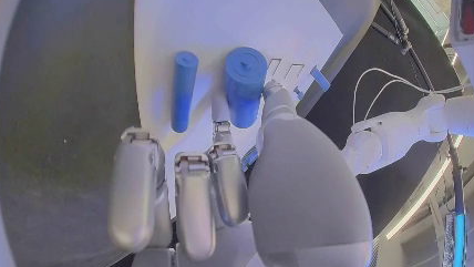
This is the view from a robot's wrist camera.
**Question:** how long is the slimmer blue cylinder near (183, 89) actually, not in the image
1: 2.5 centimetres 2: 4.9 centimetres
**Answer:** 2

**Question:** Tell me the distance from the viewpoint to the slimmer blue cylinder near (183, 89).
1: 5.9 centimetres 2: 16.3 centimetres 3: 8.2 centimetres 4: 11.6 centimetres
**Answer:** 3

